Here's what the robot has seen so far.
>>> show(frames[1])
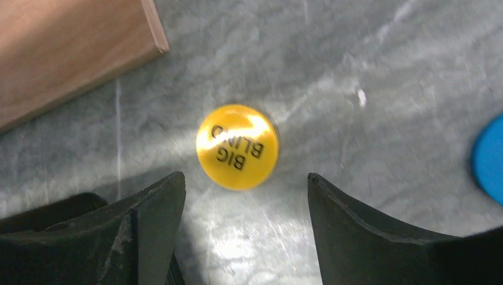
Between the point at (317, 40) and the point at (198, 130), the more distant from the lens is the point at (198, 130).
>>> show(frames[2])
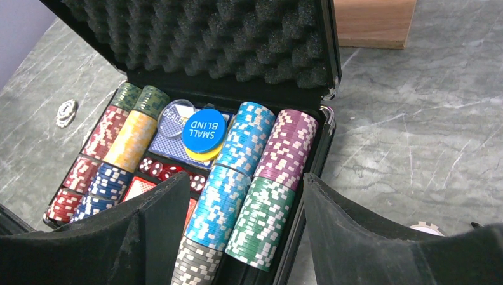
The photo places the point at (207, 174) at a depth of 28.1 cm.
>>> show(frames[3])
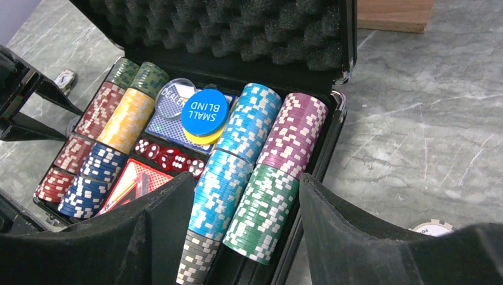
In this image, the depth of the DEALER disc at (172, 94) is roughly 30.2 cm.
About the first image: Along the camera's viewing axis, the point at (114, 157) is 19.7 cm out.
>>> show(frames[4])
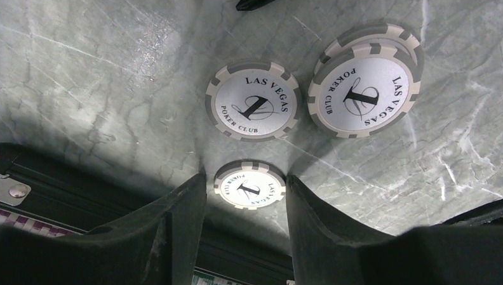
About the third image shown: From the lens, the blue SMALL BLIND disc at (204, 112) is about 26.7 cm away.
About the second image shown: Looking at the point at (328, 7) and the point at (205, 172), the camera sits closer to the point at (328, 7).
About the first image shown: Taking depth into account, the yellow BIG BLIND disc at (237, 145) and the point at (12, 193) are 22.0 cm apart.
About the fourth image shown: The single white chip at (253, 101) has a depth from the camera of 11.2 cm.
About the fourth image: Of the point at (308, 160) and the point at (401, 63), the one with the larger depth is the point at (308, 160).
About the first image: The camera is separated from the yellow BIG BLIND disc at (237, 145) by 15.9 cm.
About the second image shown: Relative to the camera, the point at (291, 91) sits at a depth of 26.3 cm.
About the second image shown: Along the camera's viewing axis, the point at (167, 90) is 33.5 cm out.
